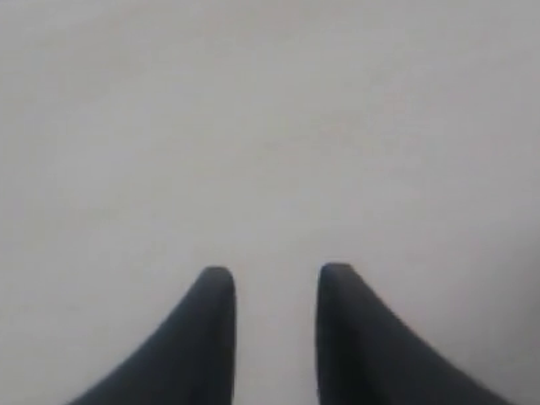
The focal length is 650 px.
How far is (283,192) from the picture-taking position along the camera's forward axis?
34.7 cm

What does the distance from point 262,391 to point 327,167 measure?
0.121 m

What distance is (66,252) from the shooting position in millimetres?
348

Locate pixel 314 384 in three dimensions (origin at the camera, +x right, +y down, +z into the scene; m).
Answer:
(0.020, 0.082, 0.299)

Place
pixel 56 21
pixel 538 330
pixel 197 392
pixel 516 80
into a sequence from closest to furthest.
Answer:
pixel 197 392 → pixel 538 330 → pixel 516 80 → pixel 56 21

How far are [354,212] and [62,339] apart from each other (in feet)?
0.516

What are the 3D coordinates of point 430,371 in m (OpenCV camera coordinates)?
(0.020, 0.020, 0.081)

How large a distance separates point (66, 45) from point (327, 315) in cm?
36.0

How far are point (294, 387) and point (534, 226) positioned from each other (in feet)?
0.454

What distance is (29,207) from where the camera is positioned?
14.37 inches

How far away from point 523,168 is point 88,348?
235 millimetres

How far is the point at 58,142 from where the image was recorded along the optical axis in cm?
38.5

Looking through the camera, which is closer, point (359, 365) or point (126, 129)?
point (359, 365)

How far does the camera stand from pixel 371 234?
32.9cm

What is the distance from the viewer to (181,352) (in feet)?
0.279

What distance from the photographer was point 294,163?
1.166 feet

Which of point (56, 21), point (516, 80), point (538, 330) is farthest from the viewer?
point (56, 21)

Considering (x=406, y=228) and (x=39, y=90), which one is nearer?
(x=406, y=228)

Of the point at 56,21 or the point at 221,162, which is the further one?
the point at 56,21

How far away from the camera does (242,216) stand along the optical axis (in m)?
0.344

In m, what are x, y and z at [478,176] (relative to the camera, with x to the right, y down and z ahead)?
(0.107, -0.013, 0.336)

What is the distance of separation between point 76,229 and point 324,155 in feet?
0.461

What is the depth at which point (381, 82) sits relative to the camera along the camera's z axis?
0.373 metres
